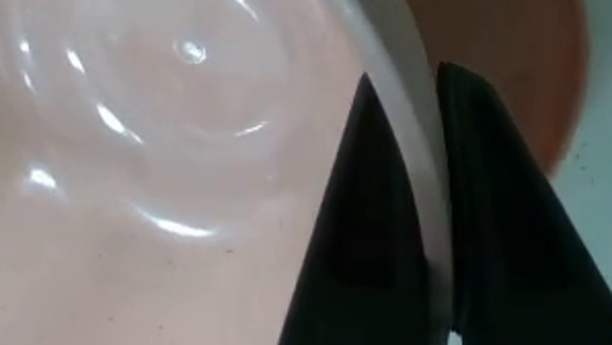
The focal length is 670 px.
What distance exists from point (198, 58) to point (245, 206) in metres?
0.038

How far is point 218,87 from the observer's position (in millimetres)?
161

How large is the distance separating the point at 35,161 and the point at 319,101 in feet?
0.259

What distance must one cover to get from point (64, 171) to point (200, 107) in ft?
0.139

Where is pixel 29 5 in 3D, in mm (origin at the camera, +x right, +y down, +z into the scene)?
(-65, -40, 162)

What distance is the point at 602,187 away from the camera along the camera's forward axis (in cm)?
18.2

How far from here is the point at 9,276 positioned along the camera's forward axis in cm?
18.0

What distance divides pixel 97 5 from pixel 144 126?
31 mm

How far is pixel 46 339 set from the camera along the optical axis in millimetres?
178

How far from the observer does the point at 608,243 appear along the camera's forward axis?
17.7 centimetres

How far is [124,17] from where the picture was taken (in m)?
0.159

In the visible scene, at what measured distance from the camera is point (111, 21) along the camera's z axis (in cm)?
16.0

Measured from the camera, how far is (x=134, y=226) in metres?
0.180

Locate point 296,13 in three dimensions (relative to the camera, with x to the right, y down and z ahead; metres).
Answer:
(-0.002, -0.035, 0.145)

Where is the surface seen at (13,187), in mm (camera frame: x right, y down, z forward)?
(-74, 3, 180)

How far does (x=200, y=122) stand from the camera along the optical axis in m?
0.166

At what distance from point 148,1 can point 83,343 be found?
87mm

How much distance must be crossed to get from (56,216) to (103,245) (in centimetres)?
1.4
